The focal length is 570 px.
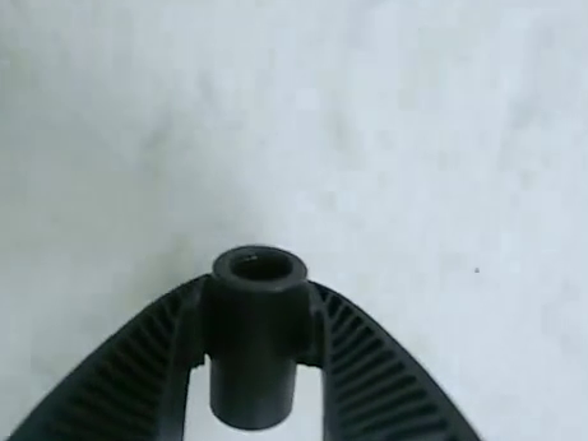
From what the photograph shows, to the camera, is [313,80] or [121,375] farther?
[313,80]

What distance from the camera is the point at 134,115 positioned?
0.143m

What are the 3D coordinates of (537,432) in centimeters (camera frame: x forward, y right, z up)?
(17.2, 7.3, -6.4)

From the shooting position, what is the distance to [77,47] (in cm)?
13.8

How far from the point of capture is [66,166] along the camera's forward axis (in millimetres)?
142

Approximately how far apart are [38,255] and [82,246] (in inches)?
0.42

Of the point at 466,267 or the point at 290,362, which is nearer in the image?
the point at 290,362

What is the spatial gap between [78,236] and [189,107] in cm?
4.3

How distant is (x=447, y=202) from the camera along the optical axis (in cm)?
16.0

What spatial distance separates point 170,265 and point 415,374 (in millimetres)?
73

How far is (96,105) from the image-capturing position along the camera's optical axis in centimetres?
14.1

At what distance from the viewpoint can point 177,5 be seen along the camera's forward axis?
0.463 feet

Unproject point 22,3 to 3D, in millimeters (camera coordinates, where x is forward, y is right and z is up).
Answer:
(135, -63, 51)

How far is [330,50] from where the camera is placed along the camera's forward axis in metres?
0.149

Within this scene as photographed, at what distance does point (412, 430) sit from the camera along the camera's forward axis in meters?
0.090

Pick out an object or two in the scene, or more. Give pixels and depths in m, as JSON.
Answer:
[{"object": "white table", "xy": [480, 117], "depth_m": 0.158}, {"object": "black sleeve", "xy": [253, 366], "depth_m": 0.120}]

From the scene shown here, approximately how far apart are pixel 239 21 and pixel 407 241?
0.239 ft
